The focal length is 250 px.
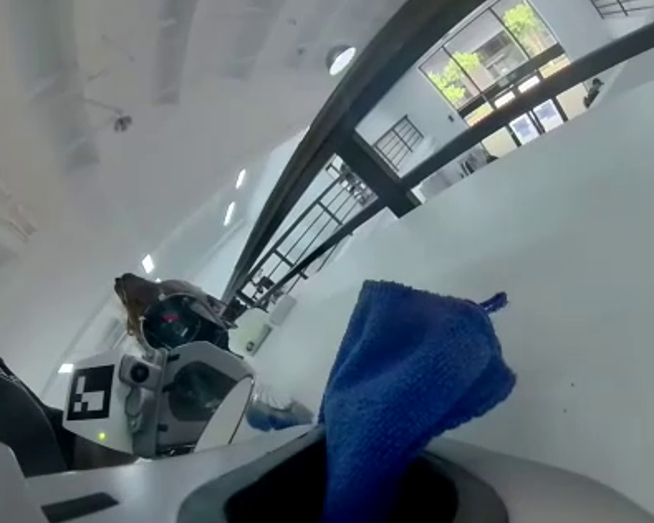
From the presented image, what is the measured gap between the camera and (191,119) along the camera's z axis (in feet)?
11.29

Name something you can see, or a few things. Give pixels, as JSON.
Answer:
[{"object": "cloth", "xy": [404, 374]}]

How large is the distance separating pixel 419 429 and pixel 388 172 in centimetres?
56.2

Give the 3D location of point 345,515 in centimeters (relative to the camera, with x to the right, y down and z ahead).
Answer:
(0.4, 8.7, 6.0)

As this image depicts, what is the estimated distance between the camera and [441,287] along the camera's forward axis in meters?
0.23

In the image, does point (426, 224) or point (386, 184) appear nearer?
point (426, 224)

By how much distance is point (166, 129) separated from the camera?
10.536 feet

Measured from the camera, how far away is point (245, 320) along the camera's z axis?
0.73m

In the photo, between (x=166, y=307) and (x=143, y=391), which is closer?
(x=143, y=391)

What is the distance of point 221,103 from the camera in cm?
367.7

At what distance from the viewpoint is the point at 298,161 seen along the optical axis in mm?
664

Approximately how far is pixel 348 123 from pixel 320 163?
0.462 feet

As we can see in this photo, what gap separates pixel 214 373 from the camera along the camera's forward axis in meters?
0.20

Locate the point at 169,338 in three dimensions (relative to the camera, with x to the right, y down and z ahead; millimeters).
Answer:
(-748, 334, 1054)

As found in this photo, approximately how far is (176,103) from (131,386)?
4.25m

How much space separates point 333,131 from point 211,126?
413.8 centimetres

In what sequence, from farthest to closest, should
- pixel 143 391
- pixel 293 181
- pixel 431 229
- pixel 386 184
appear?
pixel 293 181, pixel 386 184, pixel 431 229, pixel 143 391

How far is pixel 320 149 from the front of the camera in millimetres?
607
